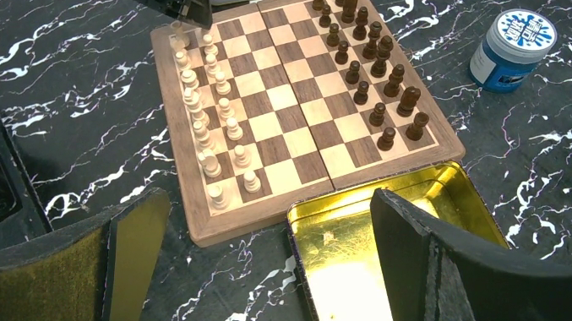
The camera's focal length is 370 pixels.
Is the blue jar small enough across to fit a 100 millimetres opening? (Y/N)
Y

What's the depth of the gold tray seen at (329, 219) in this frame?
364 millimetres

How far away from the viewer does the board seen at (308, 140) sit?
382 millimetres

